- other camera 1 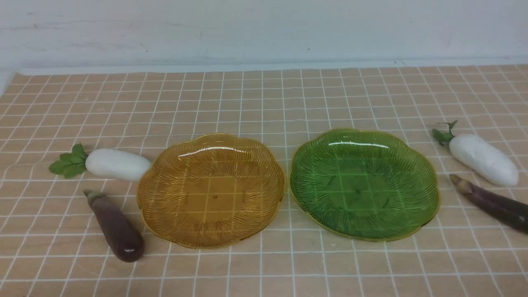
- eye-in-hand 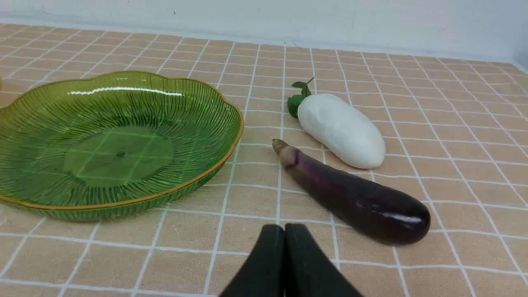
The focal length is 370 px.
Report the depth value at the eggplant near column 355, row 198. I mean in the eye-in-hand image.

about 30.8 cm

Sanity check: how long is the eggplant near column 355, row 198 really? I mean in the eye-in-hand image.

about 13.8 cm

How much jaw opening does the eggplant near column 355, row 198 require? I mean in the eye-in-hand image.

about 4.0 cm

